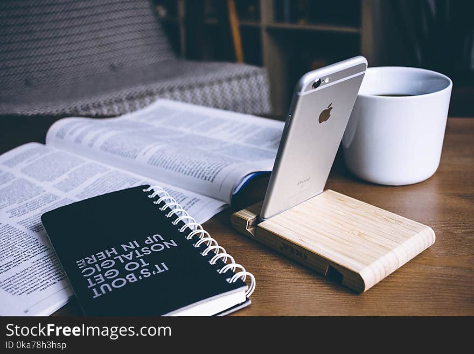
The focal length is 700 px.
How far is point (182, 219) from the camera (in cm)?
54.3
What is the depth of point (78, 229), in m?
0.539
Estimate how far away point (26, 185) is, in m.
0.662
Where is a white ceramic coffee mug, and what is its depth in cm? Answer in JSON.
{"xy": [397, 125], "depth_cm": 57.8}
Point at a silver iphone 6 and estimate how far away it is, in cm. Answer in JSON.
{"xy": [312, 134], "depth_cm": 51.5}
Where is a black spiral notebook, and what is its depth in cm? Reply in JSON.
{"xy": [143, 258], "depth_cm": 49.6}
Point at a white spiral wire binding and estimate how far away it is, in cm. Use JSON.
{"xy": [202, 237], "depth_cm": 52.8}
